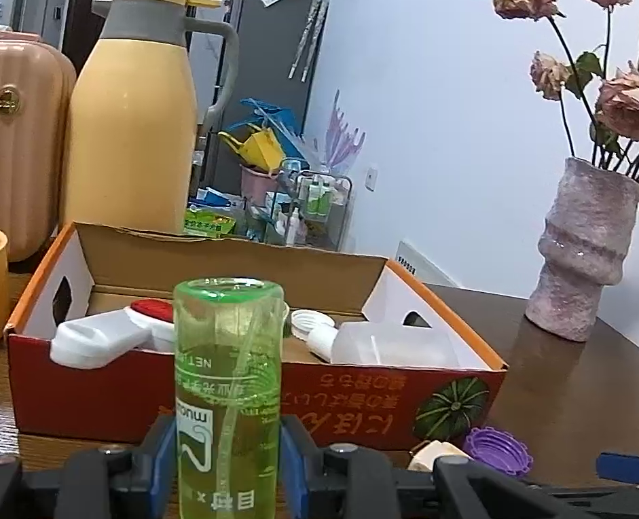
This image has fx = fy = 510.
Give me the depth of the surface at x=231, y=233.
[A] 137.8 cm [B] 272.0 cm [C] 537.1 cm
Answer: [B]
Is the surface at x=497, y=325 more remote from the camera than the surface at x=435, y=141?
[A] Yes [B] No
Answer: [B]
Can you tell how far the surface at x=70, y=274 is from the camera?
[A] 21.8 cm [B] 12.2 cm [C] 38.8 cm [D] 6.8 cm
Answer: [C]
